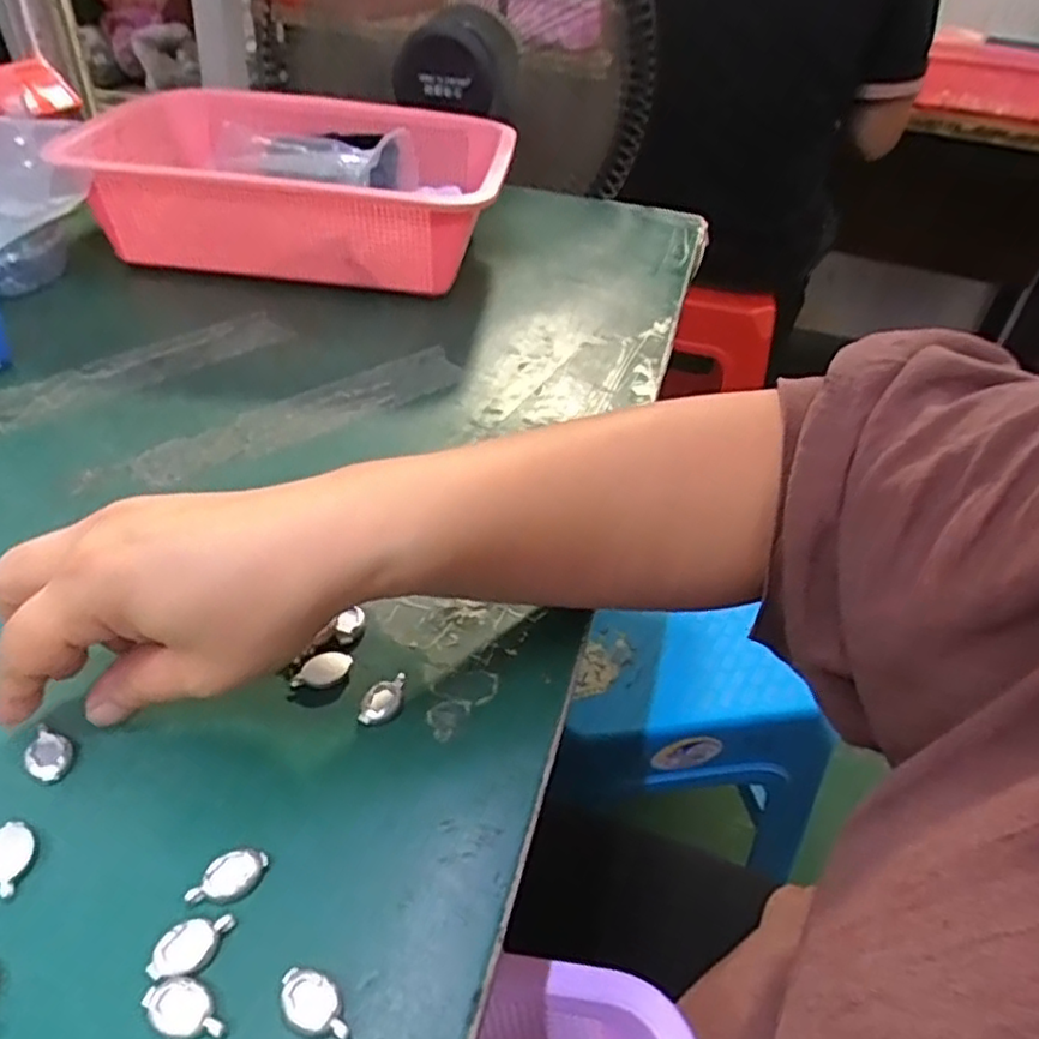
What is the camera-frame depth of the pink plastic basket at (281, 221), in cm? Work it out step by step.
Edge pixels: (44, 155), (495, 203)
True span across the view ≈ 34.4 cm
Apparent span = sqrt((495 - 44)^2 + (203 - 155)^2) = 454 px
Focal length ≈ 790 px
Distance from the camera = focal length * true span / apparent span = 790 * 34.4 / 454 = 59.9 cm
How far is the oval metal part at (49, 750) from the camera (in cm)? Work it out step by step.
Edge pixels: (60, 733), (36, 780)
True span across the view ≈ 1.8 cm
Apparent span = sqrt((60 - 36)^2 + (780 - 733)^2) = 53 px
Distance from the camera = focal length * true span / apparent span = 790 * 1.8 / 53 = 26.8 cm
